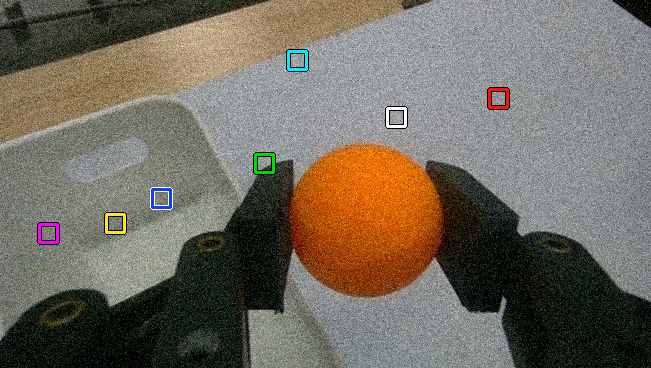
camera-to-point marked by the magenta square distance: 183 mm
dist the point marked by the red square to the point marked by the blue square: 326 mm
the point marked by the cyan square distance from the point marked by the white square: 114 mm
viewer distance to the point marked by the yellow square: 217 mm
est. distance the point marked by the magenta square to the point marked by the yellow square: 38 mm
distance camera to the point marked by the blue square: 225 mm
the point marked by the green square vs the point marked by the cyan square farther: the point marked by the cyan square
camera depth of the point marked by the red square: 342 mm
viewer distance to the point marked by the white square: 313 mm
